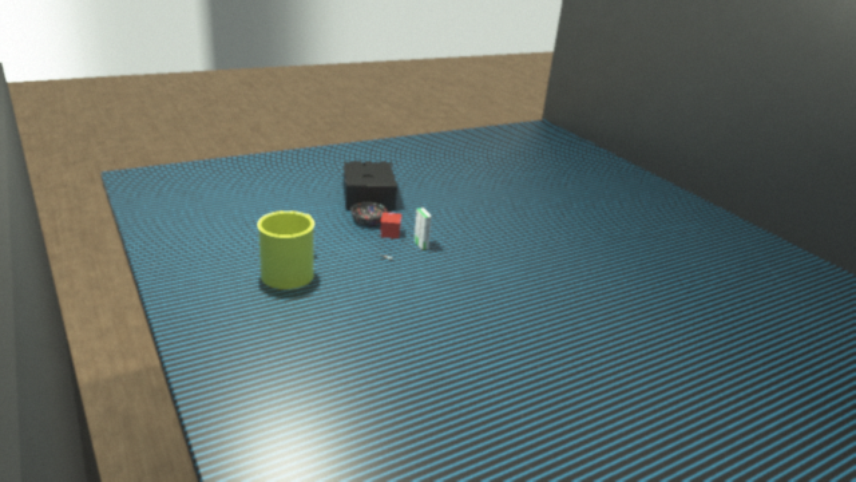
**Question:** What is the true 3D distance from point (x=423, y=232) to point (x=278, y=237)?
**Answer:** 10.1 inches

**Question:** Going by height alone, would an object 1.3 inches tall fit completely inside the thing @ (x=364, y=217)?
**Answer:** No

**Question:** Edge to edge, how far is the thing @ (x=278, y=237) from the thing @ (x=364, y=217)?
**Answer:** 4.6 inches

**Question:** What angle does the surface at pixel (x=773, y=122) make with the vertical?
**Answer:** 0°

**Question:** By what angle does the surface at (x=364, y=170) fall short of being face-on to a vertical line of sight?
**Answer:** 2°

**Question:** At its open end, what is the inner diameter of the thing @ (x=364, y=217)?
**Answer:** 2.3 inches

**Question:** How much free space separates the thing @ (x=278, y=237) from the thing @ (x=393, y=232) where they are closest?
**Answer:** 4.9 inches

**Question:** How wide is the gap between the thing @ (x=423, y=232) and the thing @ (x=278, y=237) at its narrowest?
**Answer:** 6.8 inches

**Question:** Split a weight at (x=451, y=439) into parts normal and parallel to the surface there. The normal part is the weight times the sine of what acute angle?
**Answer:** 90°

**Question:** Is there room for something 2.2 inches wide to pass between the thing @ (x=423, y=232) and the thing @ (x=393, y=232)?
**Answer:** No

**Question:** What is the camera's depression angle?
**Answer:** 29°

